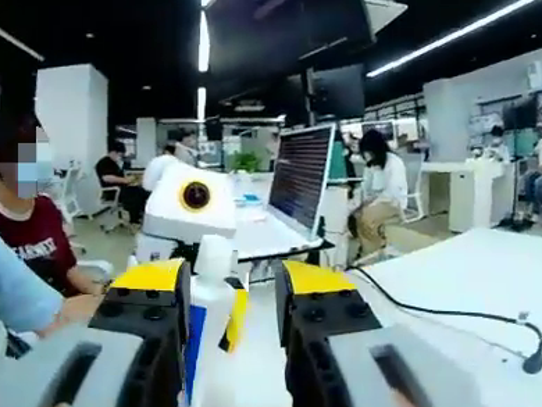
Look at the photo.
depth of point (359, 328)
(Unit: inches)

Its depth is about 2.8 inches.

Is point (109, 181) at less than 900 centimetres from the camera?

yes

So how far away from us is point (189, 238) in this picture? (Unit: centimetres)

Somewhere near 23.8 centimetres.

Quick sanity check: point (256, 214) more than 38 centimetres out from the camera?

yes

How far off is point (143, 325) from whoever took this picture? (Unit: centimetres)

Around 6.9 centimetres.

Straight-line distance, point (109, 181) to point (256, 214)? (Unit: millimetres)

Roughly 3752 millimetres.

